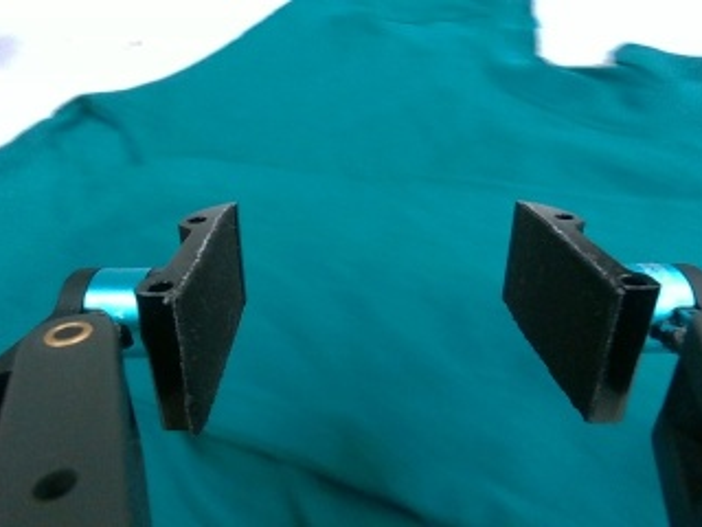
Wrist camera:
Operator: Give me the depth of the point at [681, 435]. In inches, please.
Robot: The camera is 2.8 inches from the point at [681, 435].
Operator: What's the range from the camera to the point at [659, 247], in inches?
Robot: Approximately 6.8 inches.
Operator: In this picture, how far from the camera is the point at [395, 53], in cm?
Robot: Roughly 24.7 centimeters.
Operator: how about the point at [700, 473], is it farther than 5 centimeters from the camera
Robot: yep
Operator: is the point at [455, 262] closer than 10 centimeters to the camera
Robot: nope
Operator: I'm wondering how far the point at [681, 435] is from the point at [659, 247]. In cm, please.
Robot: 12.3 centimeters or so.
